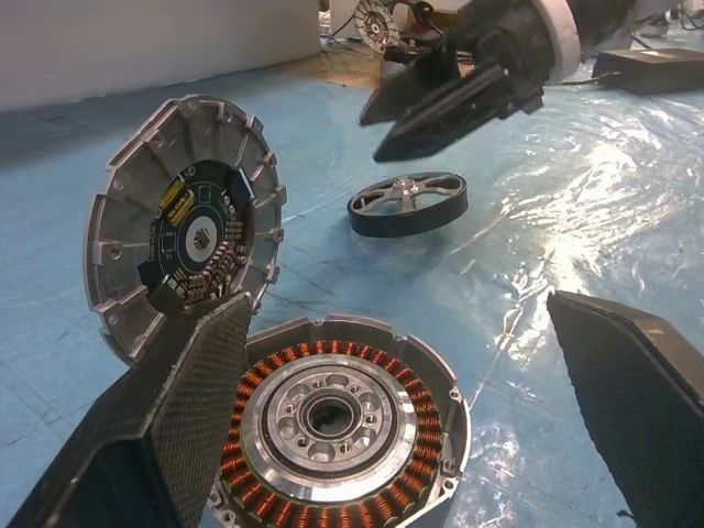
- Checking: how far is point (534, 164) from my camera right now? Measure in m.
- 0.410 m
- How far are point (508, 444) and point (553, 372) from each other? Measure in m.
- 0.051 m
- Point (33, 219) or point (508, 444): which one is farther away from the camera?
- point (33, 219)
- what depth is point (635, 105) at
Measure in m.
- 0.597 m
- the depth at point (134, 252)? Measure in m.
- 0.113 m
